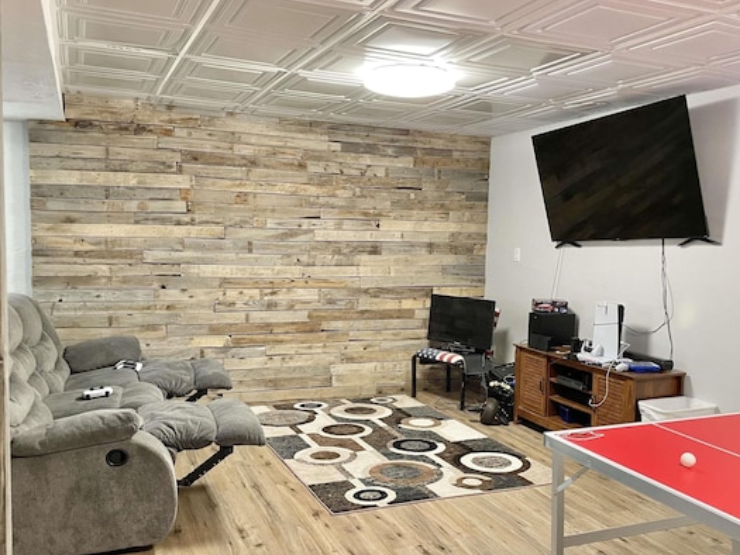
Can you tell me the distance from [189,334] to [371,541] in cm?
292

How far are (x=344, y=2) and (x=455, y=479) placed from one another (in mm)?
2732

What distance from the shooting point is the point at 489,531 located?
3465mm

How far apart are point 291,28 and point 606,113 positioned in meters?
2.80

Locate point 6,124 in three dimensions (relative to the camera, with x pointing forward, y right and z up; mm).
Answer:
(5158, -2639, 1109)

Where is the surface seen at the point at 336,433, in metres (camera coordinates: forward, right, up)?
(5.10, -0.25, -1.14)

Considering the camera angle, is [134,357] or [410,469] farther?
[134,357]

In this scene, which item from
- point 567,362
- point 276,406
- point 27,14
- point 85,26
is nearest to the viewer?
point 27,14

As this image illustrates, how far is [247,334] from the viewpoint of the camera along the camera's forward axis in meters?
5.91

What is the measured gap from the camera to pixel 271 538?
3.36 metres

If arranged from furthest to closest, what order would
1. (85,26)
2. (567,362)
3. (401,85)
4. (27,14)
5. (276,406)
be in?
(276,406) → (567,362) → (401,85) → (85,26) → (27,14)

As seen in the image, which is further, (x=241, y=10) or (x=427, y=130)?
(x=427, y=130)

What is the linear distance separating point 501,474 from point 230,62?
9.66 feet

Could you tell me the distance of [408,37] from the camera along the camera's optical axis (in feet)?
11.3

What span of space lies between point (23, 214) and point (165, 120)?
1270mm

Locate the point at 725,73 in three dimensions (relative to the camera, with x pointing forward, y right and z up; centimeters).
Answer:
(396, 201, 115)

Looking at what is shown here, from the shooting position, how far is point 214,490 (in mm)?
3986

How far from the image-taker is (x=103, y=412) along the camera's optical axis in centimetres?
314

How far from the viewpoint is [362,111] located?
217 inches

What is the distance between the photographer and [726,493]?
77.6 inches

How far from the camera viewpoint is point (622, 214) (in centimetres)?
490

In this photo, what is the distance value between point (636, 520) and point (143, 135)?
14.3 ft

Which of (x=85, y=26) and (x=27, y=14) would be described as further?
(x=85, y=26)
